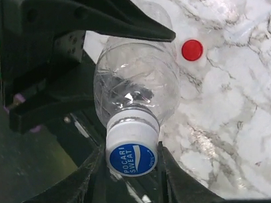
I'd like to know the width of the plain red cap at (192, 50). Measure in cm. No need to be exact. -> Roughly 3 centimetres.
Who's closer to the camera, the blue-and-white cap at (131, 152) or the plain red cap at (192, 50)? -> It looks like the blue-and-white cap is nearer.
